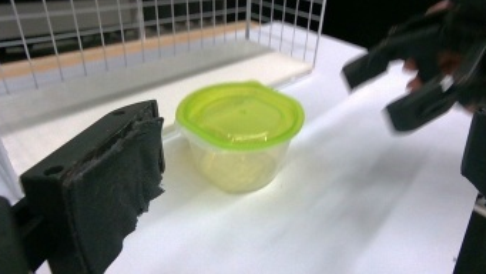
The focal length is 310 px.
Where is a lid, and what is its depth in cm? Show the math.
Pixel: (240, 114)
Opposite edges: (176, 115), (302, 115)
Size in pixels = 302 - 176 = 126 px
Actual size ~ 10.6 cm
Distance from the camera = focal length * actual size / size in pixels = 310 * 10.6 / 126 = 26.1 cm
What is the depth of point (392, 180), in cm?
30.4
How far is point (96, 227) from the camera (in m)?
0.063
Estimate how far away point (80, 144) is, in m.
0.066
